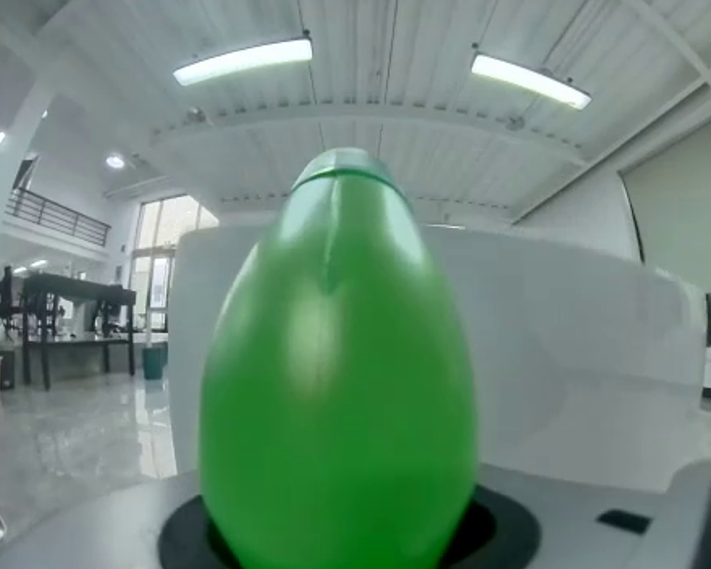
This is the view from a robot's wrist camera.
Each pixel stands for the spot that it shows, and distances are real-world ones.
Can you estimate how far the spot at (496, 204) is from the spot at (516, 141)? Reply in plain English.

The estimated distance from the spot at (496, 204) to the spot at (516, 141) is 2.0 m.

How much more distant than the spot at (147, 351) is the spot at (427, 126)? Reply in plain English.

From the camera, the spot at (427, 126) is more distant than the spot at (147, 351) by 0.8 m.

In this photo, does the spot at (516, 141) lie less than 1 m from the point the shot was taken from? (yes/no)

No.

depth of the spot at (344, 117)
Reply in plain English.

The spot at (344, 117) sits 2.5 m from the camera.

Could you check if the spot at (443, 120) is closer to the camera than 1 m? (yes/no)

No.

